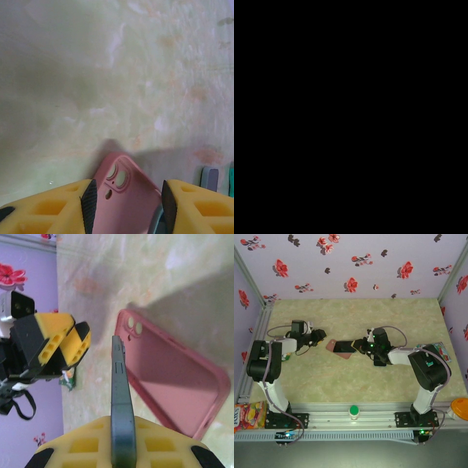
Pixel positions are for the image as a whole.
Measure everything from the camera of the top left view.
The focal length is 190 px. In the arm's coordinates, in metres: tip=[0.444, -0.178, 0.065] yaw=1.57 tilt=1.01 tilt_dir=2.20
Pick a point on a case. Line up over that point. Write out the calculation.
Case: pixel (123, 195)
Spot straight below the gripper: (71, 161)
Offset right in the image ≈ 0.052 m
Offset up in the image ≈ -0.038 m
Image right, in the arm's axes = (cos(yaw), sin(yaw)) = (cos(1.57), sin(1.57)) = (0.001, 1.000)
Image up, in the arm's axes = (-sin(yaw), cos(yaw)) = (-1.000, 0.001)
Move = offset right × image right + offset up × image up = 0.052 × (0.001, 1.000) + (-0.038) × (-1.000, 0.001) = (0.038, 0.052) m
Target = tip + move = (0.444, -0.178) + (0.038, 0.052) = (0.482, -0.126) m
Distance to move = √(0.038² + 0.052²) = 0.064 m
Lined up to begin with (within 0.02 m)? 0.064 ≥ 0.02, so no
